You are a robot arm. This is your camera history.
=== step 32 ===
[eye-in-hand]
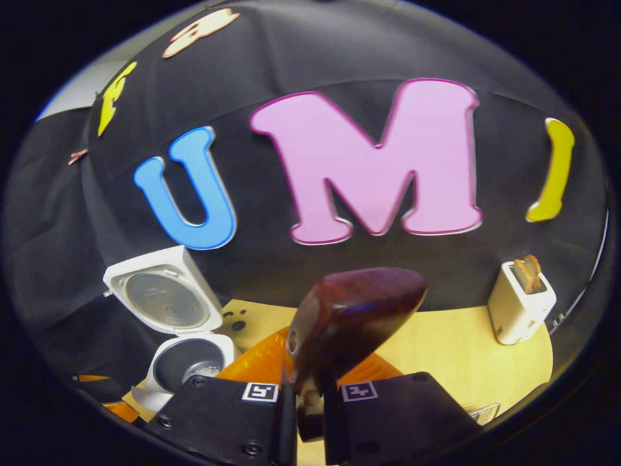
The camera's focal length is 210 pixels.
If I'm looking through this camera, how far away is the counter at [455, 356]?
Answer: About 32.5cm from the camera.
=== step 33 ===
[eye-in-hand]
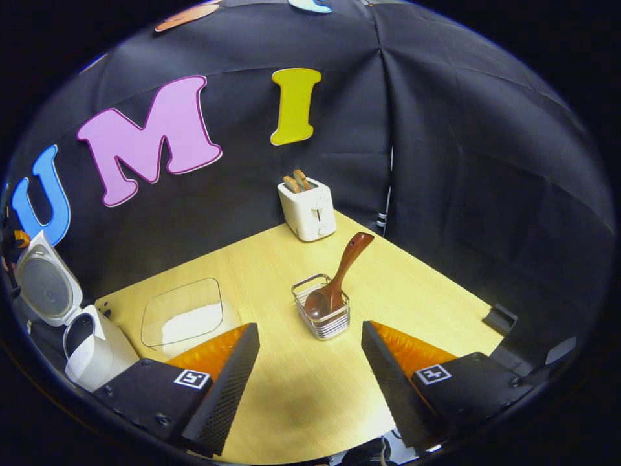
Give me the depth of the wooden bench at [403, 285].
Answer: About 42.9cm from the camera.
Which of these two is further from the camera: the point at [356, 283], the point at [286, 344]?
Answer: I'd go with the point at [356, 283].
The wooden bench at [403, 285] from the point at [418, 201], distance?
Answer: About 40.8cm apart.
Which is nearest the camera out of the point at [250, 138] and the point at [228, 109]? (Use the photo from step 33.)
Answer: Closer: the point at [228, 109]
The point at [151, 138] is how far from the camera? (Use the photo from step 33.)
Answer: It's about 33.4cm away.
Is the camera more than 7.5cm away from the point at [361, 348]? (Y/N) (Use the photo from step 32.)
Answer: N
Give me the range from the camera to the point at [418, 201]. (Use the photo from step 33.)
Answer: Around 68.3cm.
